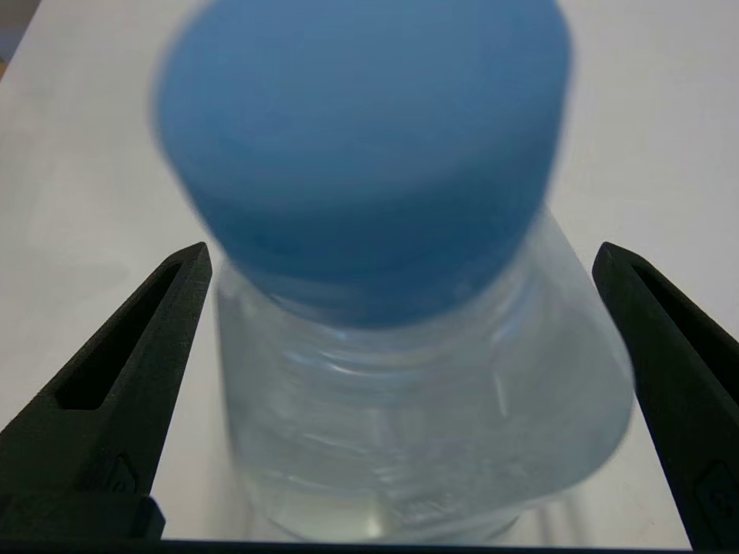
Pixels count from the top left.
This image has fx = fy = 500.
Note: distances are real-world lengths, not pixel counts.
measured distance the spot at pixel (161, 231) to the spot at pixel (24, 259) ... 0.074 m.
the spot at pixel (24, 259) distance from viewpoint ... 0.258 m.
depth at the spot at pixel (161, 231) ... 0.264 m.
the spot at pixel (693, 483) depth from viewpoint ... 0.086 m.
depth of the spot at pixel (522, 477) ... 0.186 m.
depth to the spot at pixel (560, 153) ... 0.278 m.
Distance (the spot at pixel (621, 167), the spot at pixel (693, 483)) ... 0.220 m.
